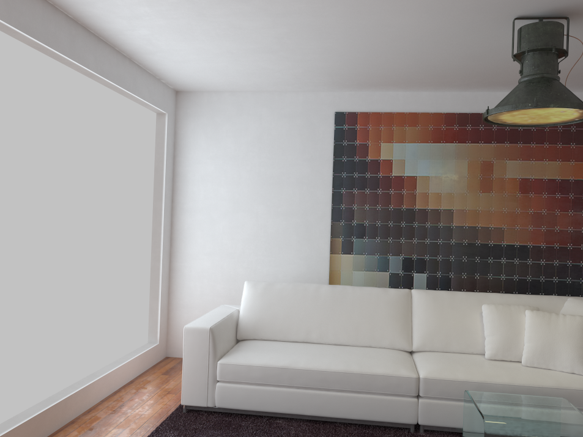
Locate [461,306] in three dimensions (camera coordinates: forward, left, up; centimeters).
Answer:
(400, -125, -65)

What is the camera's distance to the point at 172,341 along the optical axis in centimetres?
510

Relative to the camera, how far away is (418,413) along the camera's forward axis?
339cm

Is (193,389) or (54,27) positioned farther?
(193,389)

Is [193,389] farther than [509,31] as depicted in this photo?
Yes

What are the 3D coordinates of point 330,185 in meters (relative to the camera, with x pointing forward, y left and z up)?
(4.92, -0.35, 0.30)

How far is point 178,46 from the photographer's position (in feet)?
12.4

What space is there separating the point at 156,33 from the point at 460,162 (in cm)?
276

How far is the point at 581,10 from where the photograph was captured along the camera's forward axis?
2.92m

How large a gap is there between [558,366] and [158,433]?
2.55 metres

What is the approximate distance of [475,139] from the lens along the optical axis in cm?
474

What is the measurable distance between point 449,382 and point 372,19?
224 centimetres

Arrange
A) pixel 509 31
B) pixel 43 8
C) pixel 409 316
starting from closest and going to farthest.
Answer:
1. pixel 43 8
2. pixel 509 31
3. pixel 409 316

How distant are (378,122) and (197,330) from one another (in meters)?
2.47

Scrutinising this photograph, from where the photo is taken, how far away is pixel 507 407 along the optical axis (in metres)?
2.93

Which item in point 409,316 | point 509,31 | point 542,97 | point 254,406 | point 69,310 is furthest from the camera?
point 69,310

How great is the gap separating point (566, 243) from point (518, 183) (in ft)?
2.12

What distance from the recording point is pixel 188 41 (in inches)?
144

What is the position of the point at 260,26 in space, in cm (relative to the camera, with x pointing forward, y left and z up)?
(332, 19, 118)

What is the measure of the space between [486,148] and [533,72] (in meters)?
1.83

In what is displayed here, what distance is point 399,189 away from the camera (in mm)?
4821

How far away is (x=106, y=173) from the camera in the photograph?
6.47m

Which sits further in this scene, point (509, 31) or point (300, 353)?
point (300, 353)
